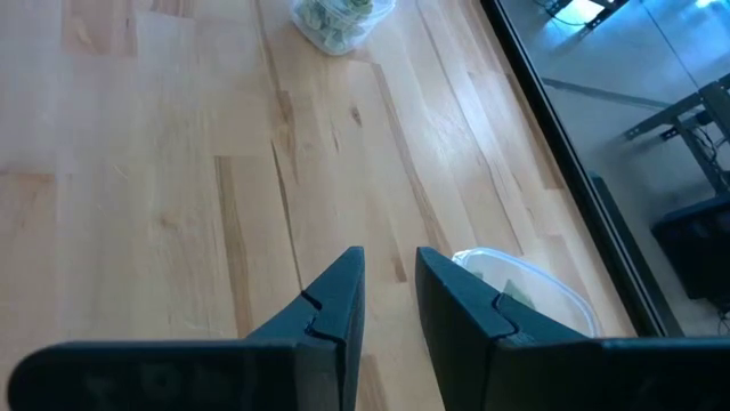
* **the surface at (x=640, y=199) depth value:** 229.2 centimetres
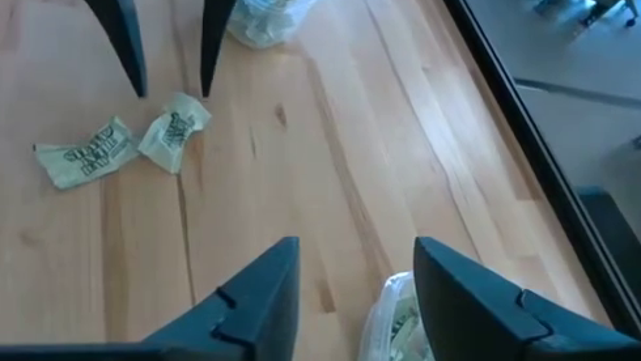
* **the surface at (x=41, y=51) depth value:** 27.6 centimetres
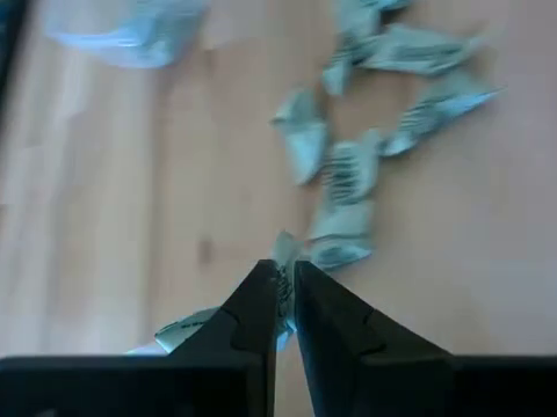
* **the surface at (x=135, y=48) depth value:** 26.5 centimetres
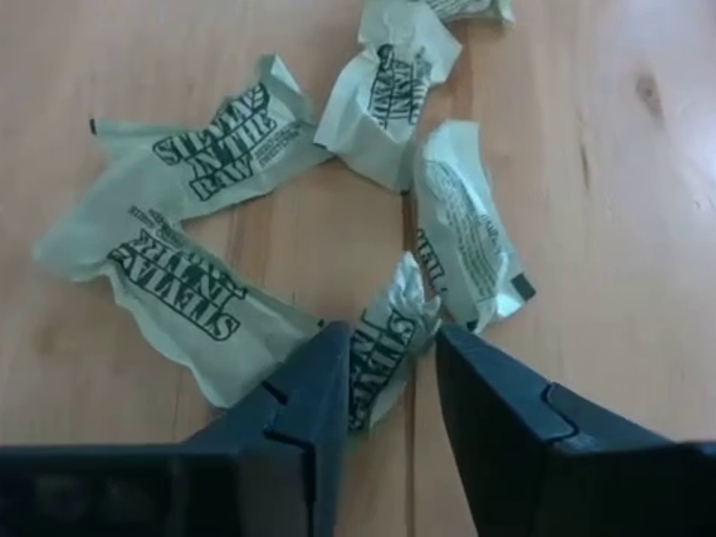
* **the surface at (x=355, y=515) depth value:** 10.1 centimetres
